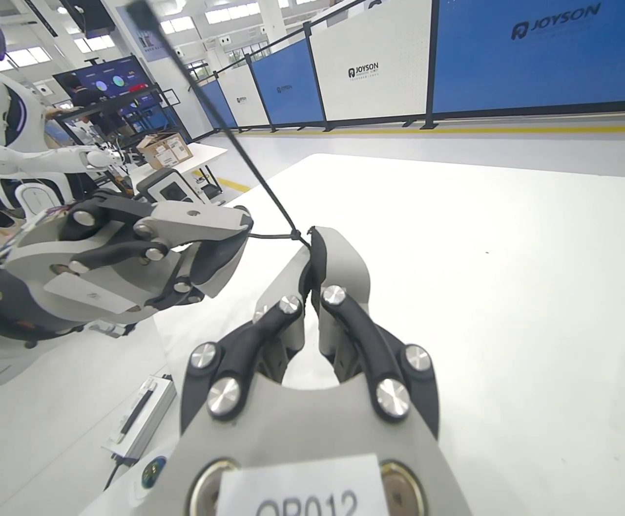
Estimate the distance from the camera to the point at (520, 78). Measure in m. From the lens, the point at (520, 78) is about 1.46m away.
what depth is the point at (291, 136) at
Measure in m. Seen from the camera, the point at (291, 136) lies at a depth of 2.92m.
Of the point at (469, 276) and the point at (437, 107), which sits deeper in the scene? Ranking the point at (469, 276) and the point at (437, 107) by depth, the farther comes out as the point at (437, 107).
